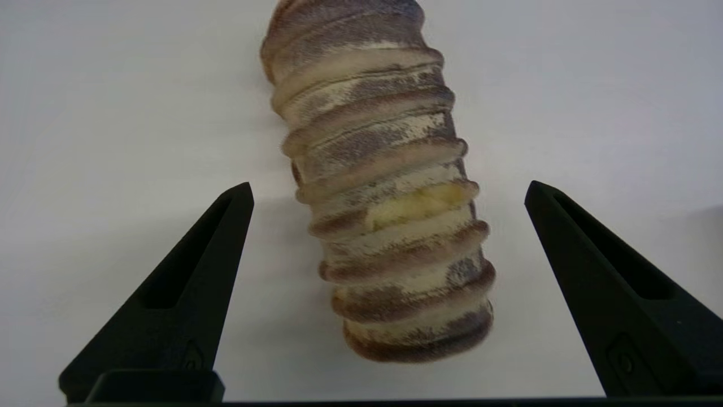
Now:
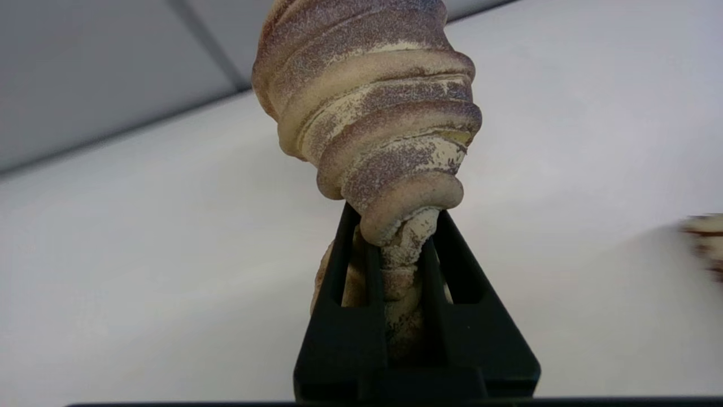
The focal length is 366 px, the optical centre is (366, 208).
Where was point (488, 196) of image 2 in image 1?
[566, 137]
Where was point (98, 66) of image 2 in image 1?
out of view
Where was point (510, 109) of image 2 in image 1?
[611, 45]
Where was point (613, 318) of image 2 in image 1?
hidden
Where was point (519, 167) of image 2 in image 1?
[606, 113]
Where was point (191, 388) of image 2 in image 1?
hidden
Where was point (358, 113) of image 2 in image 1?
moved
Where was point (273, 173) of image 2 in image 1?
hidden
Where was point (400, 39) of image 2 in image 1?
moved
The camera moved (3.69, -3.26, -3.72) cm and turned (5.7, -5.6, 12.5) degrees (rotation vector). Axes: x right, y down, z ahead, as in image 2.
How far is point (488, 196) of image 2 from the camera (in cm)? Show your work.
In image 1: (566, 137)
Lens distortion: small
Corrected for the turn = (566, 137) rotated by (-5.7, 5.6, -12.5) degrees = (593, 124)
Disparity in x = 593 − 488 = 105 px
Pixels from centre = 593 − 366 = 227 px
Depth = (focal length × move right − pixels from centre × move ahead) ÷ disparity = (366 × 3.69 − 227 × (-3.72)) ÷ 105 = (1350.54 − (-844.44)) ÷ 105 = 2194.98 ÷ 105 = 20.9 cm
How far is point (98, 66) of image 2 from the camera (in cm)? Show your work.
In image 1: out of view, so can't triangulate
Estimated depth ≈ 16.0 cm
